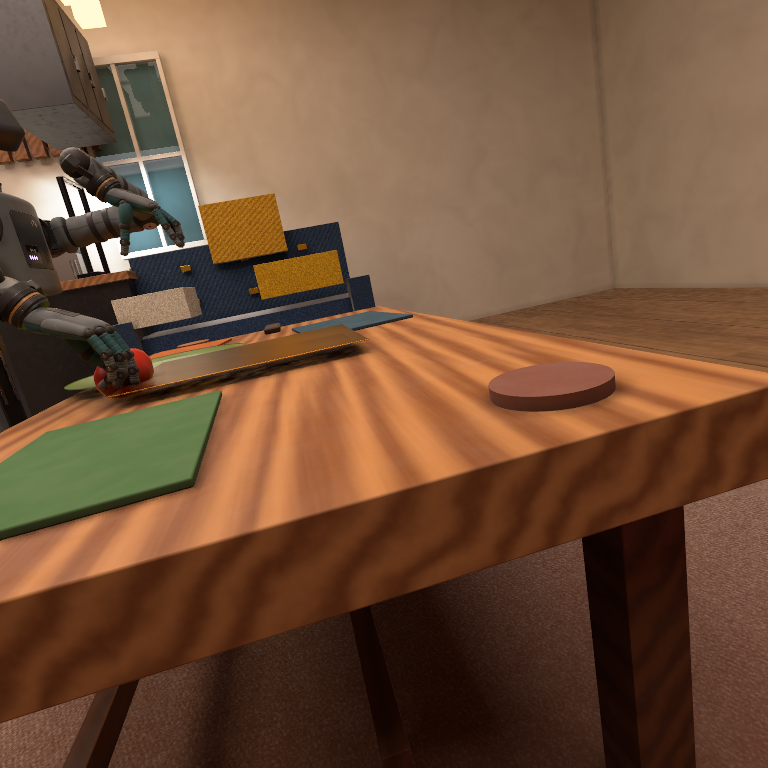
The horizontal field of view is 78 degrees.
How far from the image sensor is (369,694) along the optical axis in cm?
53.5

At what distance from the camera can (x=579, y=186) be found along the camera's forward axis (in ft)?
14.39

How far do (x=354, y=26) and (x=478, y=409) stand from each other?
4.40m

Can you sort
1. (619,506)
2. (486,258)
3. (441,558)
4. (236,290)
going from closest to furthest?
(441,558), (619,506), (236,290), (486,258)

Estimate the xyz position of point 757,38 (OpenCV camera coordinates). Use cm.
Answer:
(229.5, -212.3, 291.1)

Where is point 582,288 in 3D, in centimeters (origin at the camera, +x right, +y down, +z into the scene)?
(192.3, -92.5, 459.1)

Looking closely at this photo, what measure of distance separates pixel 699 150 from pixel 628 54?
1.11 meters

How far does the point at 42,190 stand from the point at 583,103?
4.51m

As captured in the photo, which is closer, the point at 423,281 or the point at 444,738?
the point at 444,738

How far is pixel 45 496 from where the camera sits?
1.191 feet

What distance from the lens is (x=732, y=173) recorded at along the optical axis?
325.9cm

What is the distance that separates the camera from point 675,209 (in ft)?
12.39

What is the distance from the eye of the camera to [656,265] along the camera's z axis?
4096 millimetres

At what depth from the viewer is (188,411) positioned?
1.839 feet

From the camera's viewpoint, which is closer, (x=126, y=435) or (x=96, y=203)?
(x=126, y=435)

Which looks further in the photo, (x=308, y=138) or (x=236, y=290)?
(x=308, y=138)

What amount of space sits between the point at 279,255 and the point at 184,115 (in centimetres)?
149.5

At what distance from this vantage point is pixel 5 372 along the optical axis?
3.748 ft

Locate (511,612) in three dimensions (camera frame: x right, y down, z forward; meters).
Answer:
(0.216, 0.388, 0.804)

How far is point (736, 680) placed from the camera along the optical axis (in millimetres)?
616

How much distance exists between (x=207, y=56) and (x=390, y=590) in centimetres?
438.6

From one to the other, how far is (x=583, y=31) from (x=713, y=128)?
5.297 ft

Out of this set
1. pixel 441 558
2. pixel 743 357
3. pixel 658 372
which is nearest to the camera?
pixel 441 558
